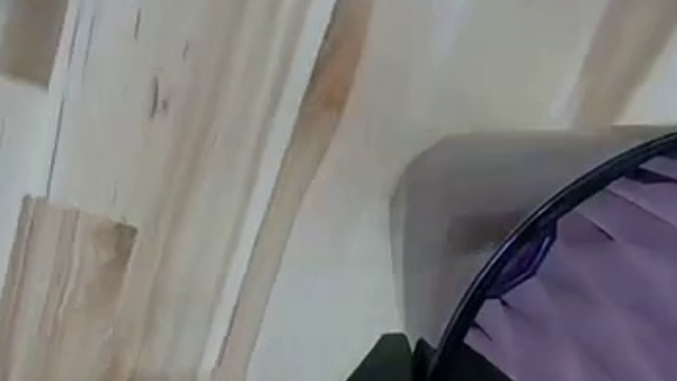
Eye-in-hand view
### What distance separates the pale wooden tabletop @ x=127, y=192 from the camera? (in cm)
25.0 cm

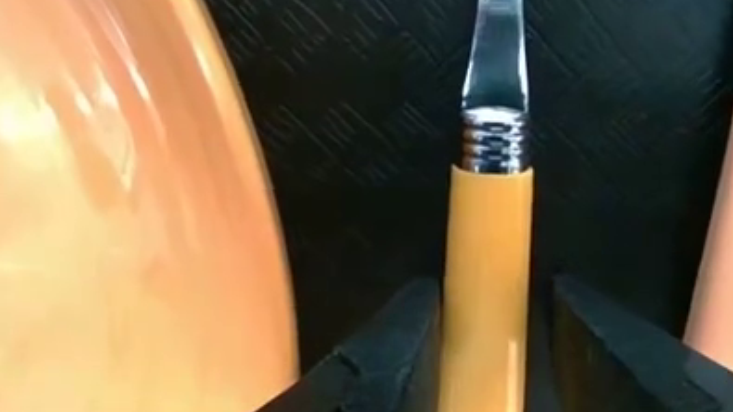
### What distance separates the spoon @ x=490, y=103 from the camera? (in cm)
9.9 cm

